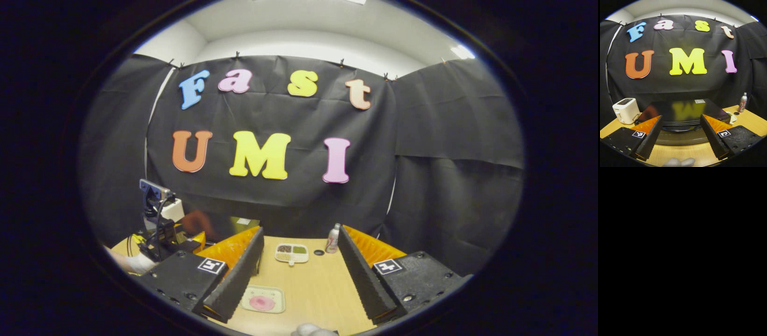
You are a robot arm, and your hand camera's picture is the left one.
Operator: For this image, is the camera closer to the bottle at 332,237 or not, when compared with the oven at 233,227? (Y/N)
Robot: N.
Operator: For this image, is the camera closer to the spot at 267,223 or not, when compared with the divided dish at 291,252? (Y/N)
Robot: N.
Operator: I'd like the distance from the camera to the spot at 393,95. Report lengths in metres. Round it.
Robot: 0.92 m.
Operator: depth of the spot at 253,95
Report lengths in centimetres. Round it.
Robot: 82 cm.
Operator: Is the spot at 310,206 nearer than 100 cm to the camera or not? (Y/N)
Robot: Y.
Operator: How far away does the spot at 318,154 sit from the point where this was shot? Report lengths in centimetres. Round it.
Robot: 85 cm.
